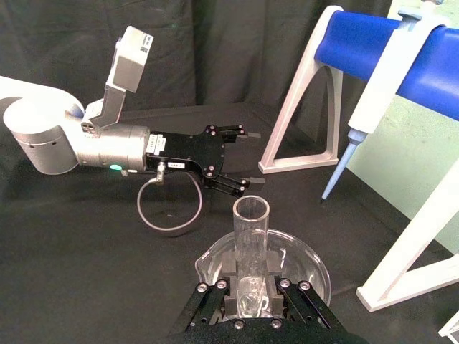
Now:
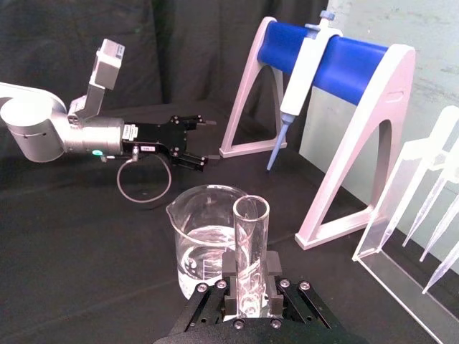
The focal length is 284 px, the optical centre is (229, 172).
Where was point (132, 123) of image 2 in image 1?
[159, 133]
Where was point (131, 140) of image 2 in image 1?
[157, 154]
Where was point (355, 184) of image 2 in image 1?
[412, 208]
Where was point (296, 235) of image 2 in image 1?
[359, 289]
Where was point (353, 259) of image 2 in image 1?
[441, 333]
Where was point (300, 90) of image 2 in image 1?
[381, 101]
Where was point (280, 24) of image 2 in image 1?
[348, 14]
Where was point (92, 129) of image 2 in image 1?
[111, 139]
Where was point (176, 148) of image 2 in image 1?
[211, 167]
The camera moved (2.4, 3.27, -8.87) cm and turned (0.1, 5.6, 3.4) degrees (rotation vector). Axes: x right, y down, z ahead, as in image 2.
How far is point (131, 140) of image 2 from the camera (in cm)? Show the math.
Same point in image 1: (157, 154)
Lens distortion: small
Corrected for the turn = (157, 154) rotated by (-0.1, -5.6, -3.4) degrees = (126, 159)
Parallax in y = 159 - 140 = 19 px
Pixels from centre = 159 - 172 = -13 px
Depth = (focal length · move down - pixels from centre · move ahead) / parallax = (284 · 3.27 - (-13) · (-8.87)) / 19 = (928.68 - 115.31) / 19 = 813.37 / 19 = 42.8 cm
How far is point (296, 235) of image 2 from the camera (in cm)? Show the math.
Same point in image 1: (359, 289)
Lens distortion: small
Corrected for the turn = (359, 289) rotated by (-0.1, -5.6, -3.4) degrees = (333, 278)
Parallax in y = 278 - 235 = 43 px
Pixels from centre = 278 - 172 = 106 px
Depth = (focal length · move down - pixels from centre · move ahead) / parallax = (284 · 3.27 - 106 · (-8.87)) / 43 = (928.68 - (-940.22)) / 43 = 1868.9 / 43 = 43.5 cm
